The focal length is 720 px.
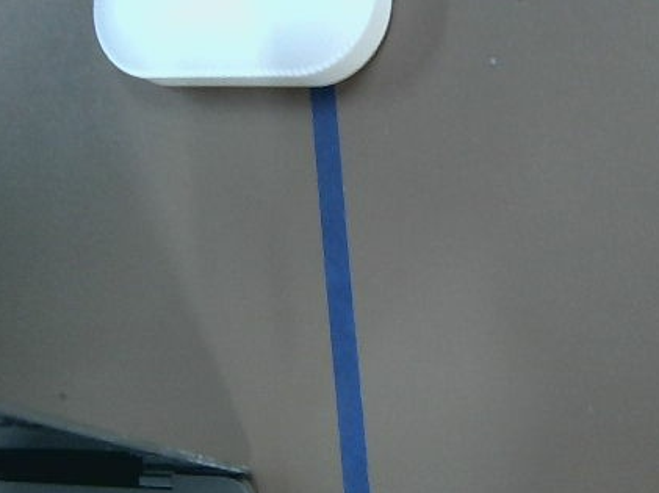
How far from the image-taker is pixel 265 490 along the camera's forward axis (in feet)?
0.94

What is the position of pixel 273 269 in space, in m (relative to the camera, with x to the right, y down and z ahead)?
(-0.022, 0.009, 0.289)

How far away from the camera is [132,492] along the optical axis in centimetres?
30.6

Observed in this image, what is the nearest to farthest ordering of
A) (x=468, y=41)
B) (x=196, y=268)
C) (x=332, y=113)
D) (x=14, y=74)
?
(x=468, y=41), (x=332, y=113), (x=196, y=268), (x=14, y=74)

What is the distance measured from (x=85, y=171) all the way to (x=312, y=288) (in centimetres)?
12.2

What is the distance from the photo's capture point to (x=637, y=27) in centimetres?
23.3

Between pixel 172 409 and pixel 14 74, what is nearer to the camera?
pixel 172 409

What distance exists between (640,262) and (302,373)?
0.13m

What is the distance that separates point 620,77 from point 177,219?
0.598 feet

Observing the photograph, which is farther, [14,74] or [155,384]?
[14,74]

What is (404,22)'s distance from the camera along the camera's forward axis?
269mm

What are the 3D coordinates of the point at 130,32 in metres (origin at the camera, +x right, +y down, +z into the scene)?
(-0.084, -0.091, 0.312)

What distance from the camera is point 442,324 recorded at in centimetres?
26.0

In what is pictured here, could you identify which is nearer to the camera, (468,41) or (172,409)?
(468,41)

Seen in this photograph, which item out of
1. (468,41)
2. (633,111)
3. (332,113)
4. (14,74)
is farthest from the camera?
(14,74)

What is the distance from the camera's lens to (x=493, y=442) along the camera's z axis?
250 mm

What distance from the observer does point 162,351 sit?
0.31 m

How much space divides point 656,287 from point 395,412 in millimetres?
102

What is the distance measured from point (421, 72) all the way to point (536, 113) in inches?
1.80

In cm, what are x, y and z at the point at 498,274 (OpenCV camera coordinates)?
(6.0, 1.0, 25.1)

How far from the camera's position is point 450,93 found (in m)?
0.26

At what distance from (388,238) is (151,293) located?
10.8 centimetres

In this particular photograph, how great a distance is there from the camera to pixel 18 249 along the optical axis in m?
0.35
